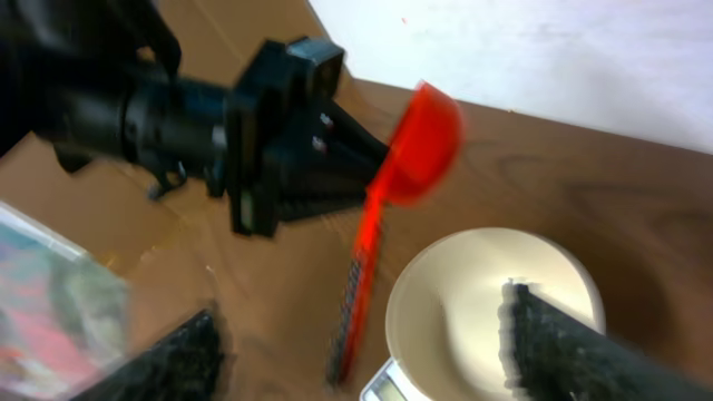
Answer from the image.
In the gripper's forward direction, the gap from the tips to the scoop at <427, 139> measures 3.4 in.
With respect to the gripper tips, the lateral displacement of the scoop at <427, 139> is 1.3 in to the right.
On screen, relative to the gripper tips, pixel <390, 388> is lower.
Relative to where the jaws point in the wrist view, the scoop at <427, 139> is 1.1 in up.
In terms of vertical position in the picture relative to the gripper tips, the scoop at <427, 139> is further up.
